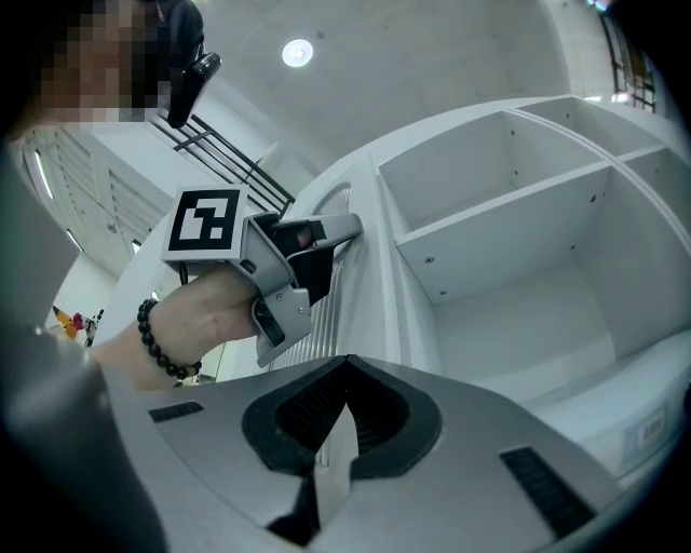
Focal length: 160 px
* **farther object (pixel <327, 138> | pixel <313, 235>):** pixel <327, 138>
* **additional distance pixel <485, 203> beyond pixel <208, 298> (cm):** 5.7
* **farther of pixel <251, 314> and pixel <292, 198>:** pixel <292, 198>
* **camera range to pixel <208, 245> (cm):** 9.3
